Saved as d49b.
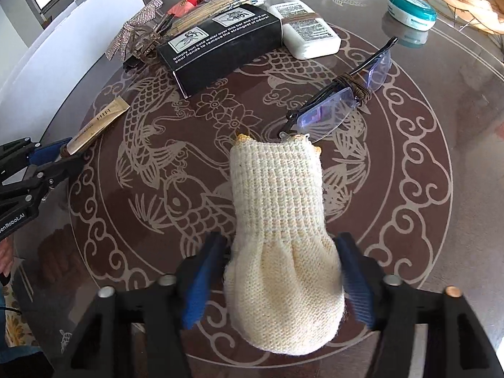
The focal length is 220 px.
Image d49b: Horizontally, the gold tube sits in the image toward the left.
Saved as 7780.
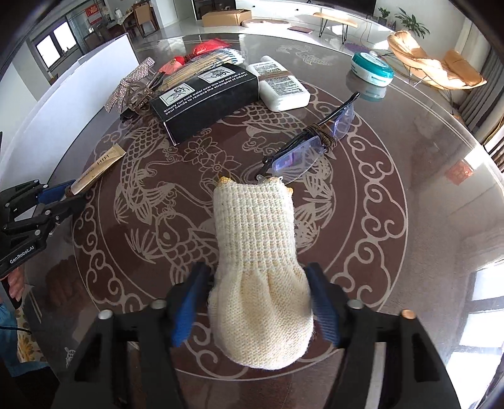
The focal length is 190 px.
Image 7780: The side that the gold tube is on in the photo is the left.
